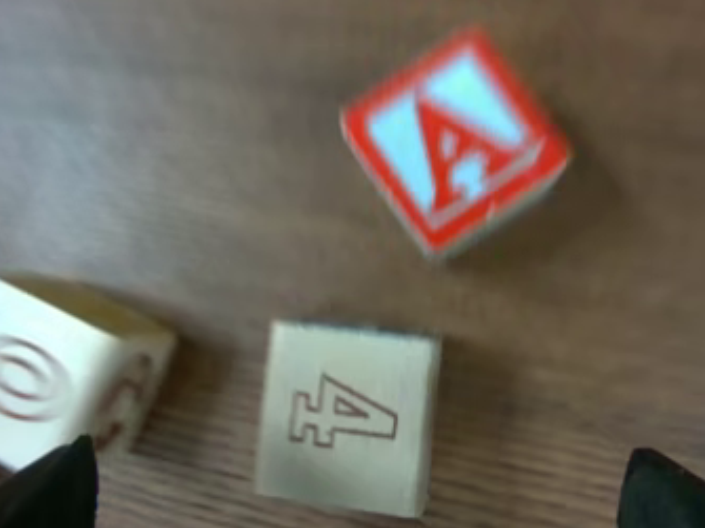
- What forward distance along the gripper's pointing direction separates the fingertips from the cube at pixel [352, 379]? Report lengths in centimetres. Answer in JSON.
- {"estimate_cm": 2.8}
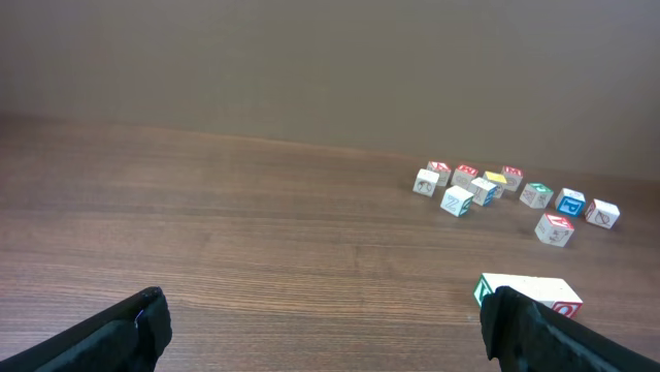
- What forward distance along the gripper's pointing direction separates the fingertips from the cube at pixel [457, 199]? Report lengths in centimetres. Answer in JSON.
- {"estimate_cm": 34.2}
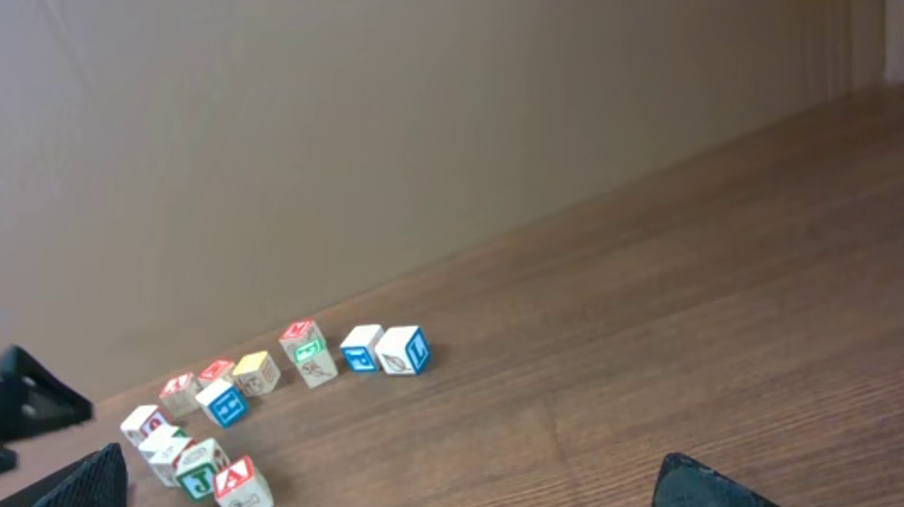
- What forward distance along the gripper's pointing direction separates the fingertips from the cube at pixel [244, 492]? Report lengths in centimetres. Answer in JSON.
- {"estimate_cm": 20.6}
